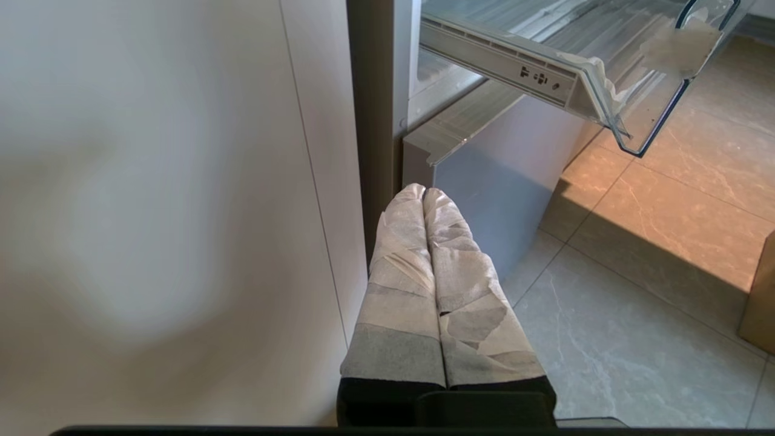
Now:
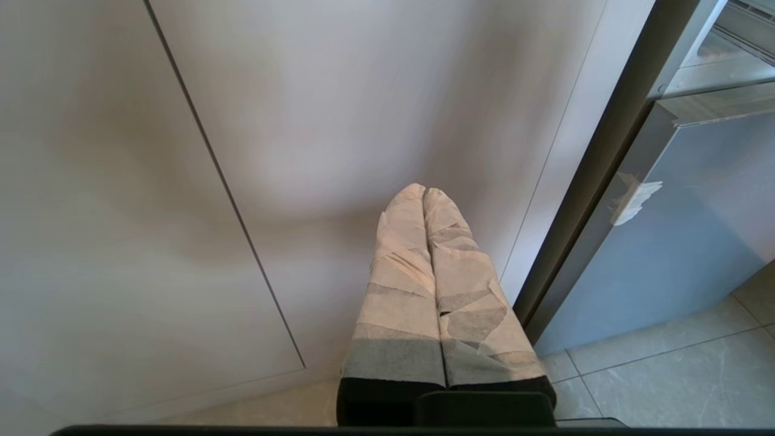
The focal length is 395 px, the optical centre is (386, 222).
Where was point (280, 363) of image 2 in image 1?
out of view
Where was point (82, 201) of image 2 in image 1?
out of view
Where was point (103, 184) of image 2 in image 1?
out of view
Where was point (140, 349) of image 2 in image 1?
out of view
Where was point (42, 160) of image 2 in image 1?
out of view
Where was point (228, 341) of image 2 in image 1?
out of view
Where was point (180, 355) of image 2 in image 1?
out of view
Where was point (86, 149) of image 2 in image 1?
out of view
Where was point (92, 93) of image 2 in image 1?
out of view
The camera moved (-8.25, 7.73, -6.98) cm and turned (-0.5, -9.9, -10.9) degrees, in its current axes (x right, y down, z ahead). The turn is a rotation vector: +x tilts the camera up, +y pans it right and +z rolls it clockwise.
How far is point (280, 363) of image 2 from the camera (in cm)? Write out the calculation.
In image 1: out of view, so can't triangulate
Estimated depth ≈ 88.6 cm
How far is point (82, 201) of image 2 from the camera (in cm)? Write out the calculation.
In image 1: out of view, so can't triangulate
Estimated depth ≈ 43.7 cm
